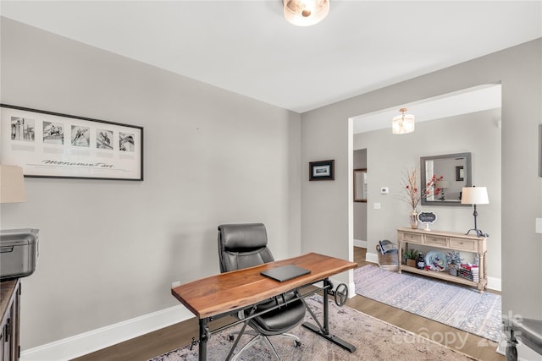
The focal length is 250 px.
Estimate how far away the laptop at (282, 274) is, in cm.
194.7
